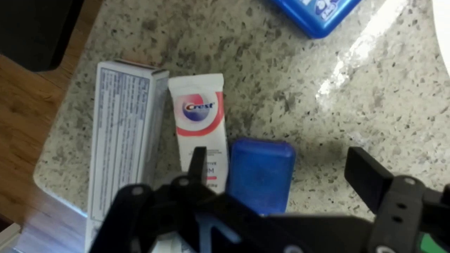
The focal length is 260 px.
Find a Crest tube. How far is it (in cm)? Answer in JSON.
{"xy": [198, 121], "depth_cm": 17.2}
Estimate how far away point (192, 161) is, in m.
0.136
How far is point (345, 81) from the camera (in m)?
0.160
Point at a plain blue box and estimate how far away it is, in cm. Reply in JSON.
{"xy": [262, 175], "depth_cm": 16.8}
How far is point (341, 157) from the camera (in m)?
0.174
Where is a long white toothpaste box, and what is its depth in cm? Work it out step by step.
Pixel: (121, 141)
Edge pixels: (91, 154), (155, 160)
Apparent span = √((155 - 91)² + (160 - 154)²) = 64 px
Actual span ≈ 4.0 cm
Distance = focal length × actual span / apparent span = 260 × 4.0 / 64 = 16.2 cm
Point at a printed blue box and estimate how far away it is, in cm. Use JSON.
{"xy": [317, 15], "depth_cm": 13.6}
